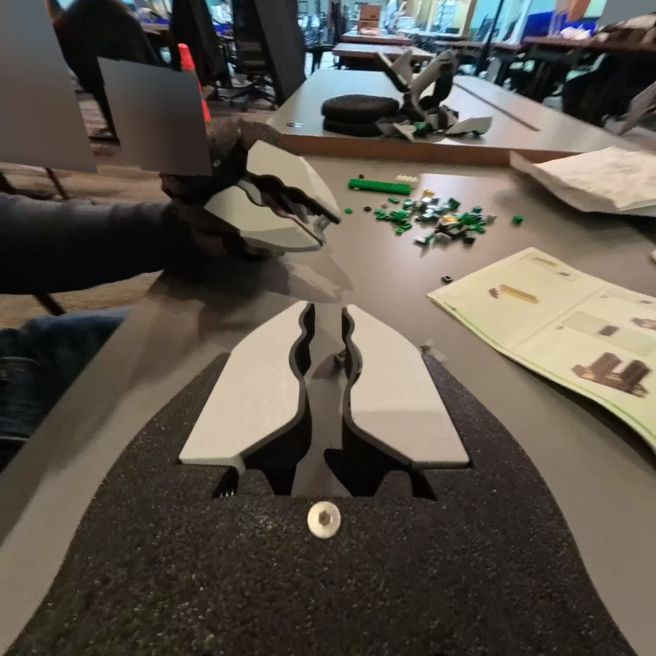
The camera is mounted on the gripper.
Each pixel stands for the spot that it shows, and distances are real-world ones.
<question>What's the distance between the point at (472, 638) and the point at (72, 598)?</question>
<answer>Roughly 60 mm</answer>
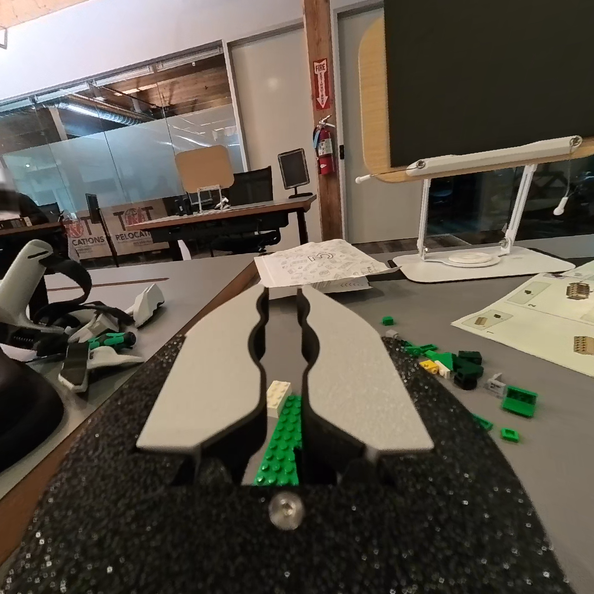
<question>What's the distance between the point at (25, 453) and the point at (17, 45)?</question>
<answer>Roughly 5626 mm</answer>
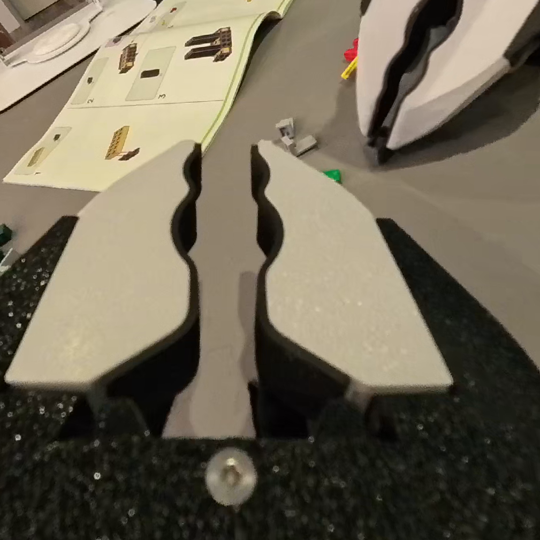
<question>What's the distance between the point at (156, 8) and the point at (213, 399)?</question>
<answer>Roughly 420 mm</answer>
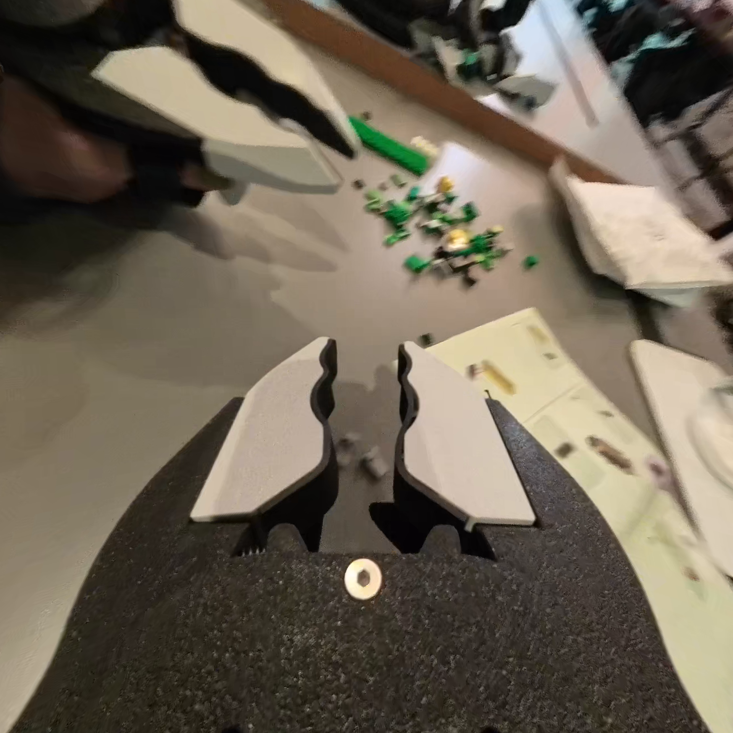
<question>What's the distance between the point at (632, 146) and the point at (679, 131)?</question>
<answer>Roughly 2733 mm</answer>
